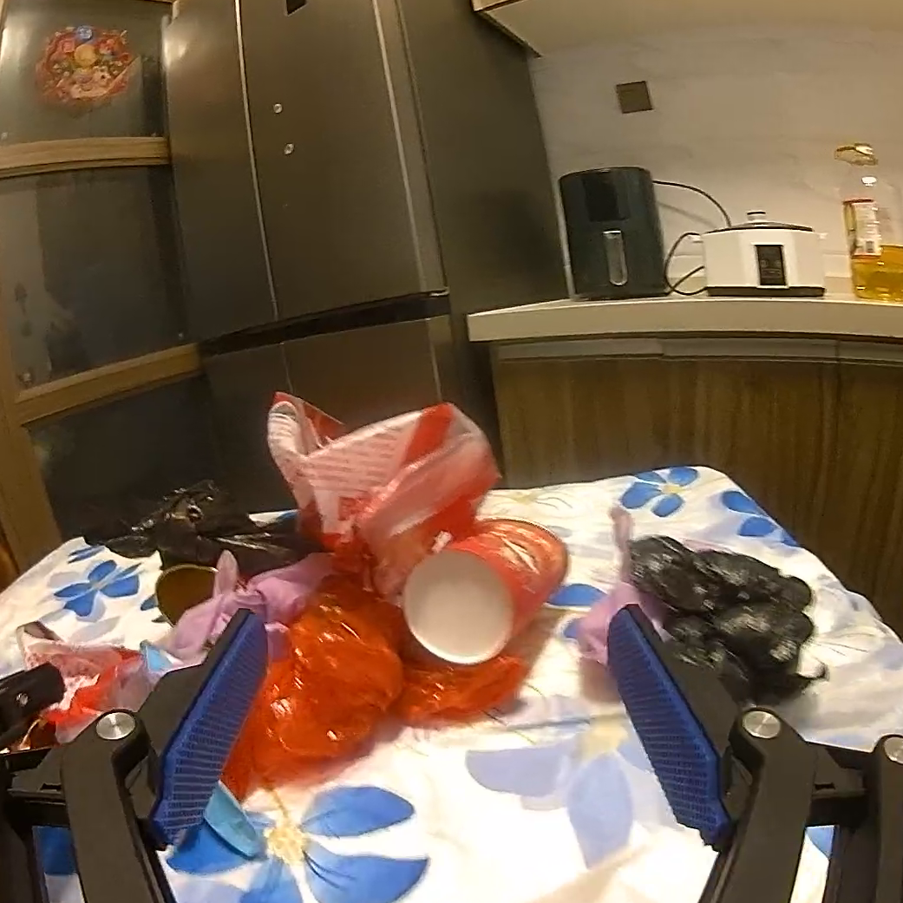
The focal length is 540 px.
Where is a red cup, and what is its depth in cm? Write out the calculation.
Location: (473, 593)
Edges: (445, 547), (525, 627)
Size in pixels = √((525 − 445)² + (627 − 547)²) = 113 px
Real size ≈ 5.1 cm
Depth = focal length × real size ÷ size in pixels = 540 × 5.1 ÷ 113 = 24.4 cm
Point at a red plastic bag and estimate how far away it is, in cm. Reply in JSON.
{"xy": [376, 491], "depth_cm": 22.0}
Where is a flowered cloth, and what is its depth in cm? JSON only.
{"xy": [502, 879], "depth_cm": 15.0}
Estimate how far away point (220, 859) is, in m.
0.162
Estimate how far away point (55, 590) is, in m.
0.407
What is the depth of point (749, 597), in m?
0.203
